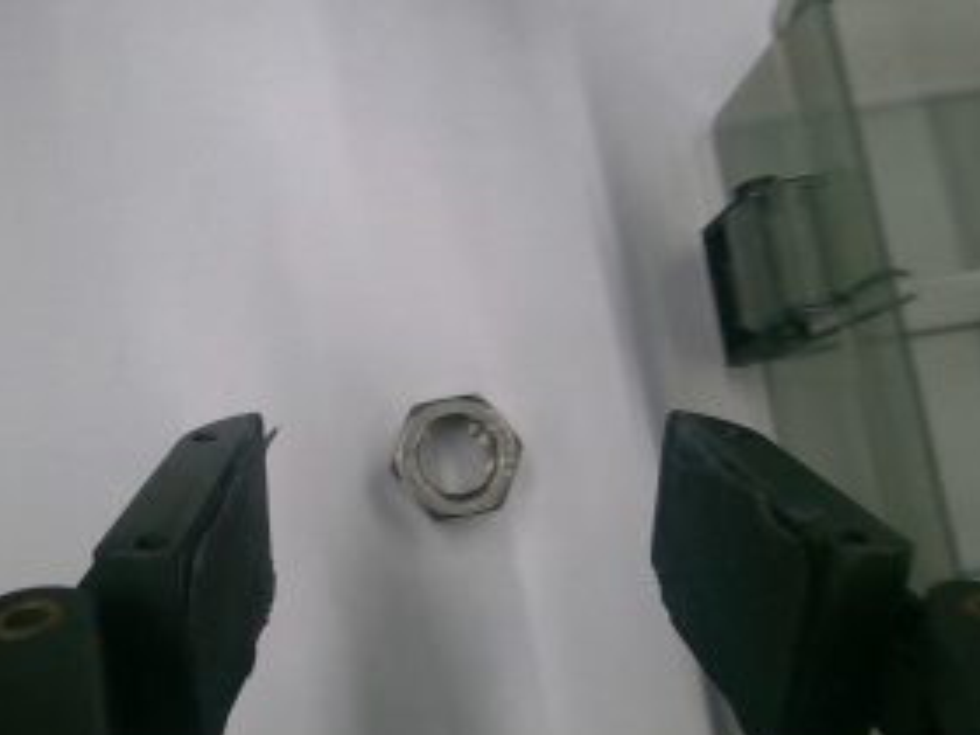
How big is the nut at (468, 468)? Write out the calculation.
Real size ≈ 2.3 cm
Opposite edges: (411, 411), (502, 502)
Size in the image = √((502 - 411)² + (502 - 411)²) = 129 px
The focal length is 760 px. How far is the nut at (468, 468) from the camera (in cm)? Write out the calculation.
Depth = focal length × real size / size in the image = 760 × 2.3 / 129 = 13.6 cm
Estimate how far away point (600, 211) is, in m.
0.150
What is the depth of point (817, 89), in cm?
11.1
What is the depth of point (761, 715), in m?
0.075
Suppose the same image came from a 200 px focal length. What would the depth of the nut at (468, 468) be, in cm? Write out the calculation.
Depth = focal length × real size / size in the image = 200 × 2.3 / 129 = 3.6 cm
